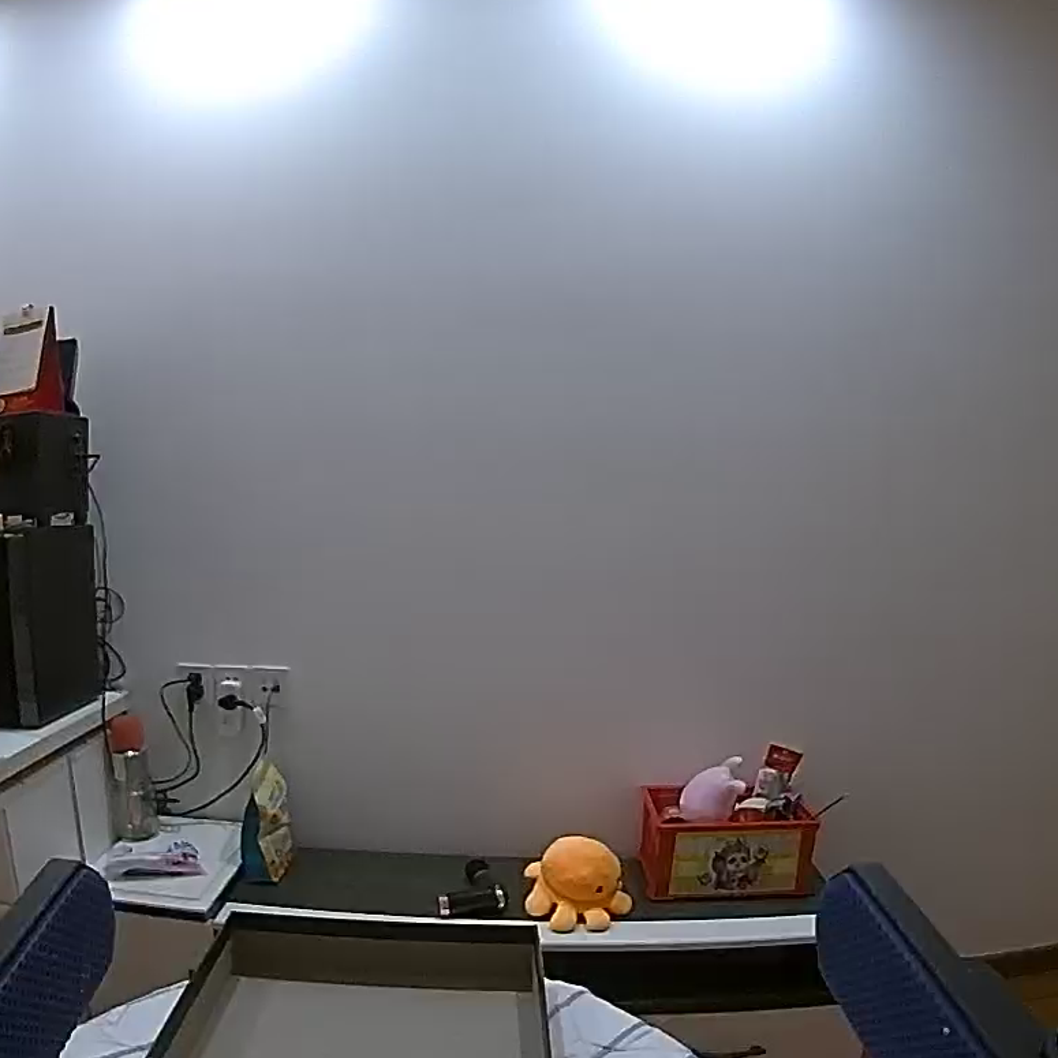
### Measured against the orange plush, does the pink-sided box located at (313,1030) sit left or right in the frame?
left

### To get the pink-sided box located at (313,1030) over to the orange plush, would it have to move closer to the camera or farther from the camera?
farther

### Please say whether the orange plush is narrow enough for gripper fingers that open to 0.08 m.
no

